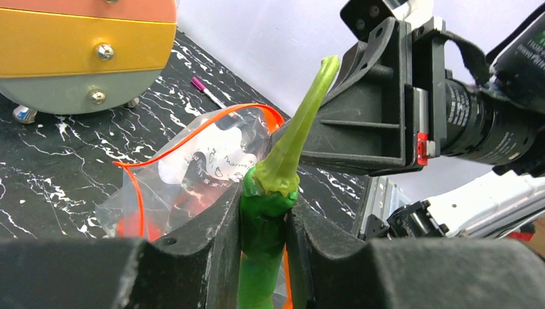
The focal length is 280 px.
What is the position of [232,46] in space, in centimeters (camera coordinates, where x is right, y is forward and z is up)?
(-9.9, 77.8, 31.2)

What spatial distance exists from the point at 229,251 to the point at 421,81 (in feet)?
0.531

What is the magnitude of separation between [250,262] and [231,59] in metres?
0.741

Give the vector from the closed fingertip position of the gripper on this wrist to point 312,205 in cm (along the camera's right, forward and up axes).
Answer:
(9.1, 40.8, -7.8)

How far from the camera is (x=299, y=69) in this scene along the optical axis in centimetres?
72.4

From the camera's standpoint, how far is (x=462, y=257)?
0.032 meters

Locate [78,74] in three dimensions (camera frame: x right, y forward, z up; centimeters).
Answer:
(-24.5, 35.6, 10.7)

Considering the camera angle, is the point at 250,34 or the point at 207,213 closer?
the point at 207,213

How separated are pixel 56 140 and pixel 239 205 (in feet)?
1.288

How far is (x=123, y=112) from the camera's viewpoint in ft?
1.565

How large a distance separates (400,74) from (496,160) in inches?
4.74

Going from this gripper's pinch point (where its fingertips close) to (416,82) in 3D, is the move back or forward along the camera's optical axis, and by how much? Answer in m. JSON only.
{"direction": "forward", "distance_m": 0.033}

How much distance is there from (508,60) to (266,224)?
0.203m

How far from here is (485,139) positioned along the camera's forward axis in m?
0.197

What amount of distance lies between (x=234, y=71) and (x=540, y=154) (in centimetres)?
67.2

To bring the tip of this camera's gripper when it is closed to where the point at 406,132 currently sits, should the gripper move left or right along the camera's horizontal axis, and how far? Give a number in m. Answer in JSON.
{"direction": "right", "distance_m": 0.086}

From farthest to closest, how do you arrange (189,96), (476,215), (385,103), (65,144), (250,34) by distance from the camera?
(250,34) → (189,96) → (476,215) → (65,144) → (385,103)

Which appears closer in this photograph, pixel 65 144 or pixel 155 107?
pixel 65 144

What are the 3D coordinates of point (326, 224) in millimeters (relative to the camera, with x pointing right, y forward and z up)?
(19, 91, -22)

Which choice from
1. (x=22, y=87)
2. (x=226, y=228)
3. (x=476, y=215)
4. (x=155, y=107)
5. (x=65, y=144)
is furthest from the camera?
(x=155, y=107)

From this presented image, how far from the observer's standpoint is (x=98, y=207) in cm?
35.0

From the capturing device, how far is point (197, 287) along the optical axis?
0.186ft

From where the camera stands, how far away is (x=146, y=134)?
47.2 centimetres

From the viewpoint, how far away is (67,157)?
14.87 inches

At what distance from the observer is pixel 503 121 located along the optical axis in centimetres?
19.6

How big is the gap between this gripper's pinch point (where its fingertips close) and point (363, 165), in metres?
0.065

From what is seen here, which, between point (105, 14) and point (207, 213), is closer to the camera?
point (207, 213)
